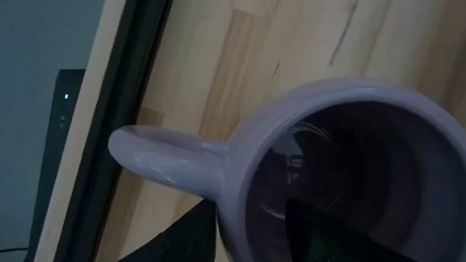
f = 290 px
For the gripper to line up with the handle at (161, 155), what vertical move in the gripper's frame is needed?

Go 0.8 inches up.

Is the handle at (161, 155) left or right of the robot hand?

Left, I think.

